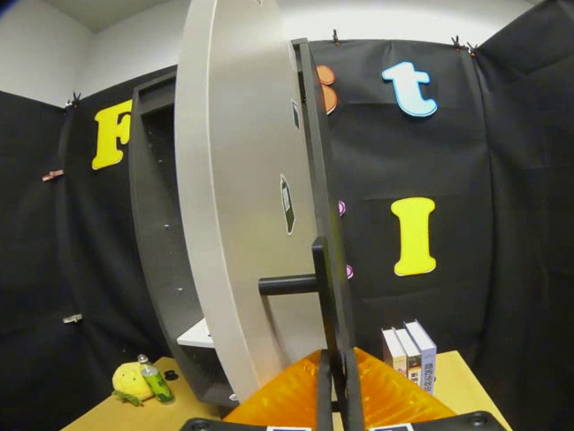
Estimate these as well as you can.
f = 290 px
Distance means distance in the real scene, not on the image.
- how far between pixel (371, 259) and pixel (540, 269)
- 51.0 centimetres
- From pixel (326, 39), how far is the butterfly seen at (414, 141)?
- Not in the image
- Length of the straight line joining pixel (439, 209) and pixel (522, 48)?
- 67.2 centimetres
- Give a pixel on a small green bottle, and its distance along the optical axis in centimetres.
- (156, 382), 61.3 centimetres
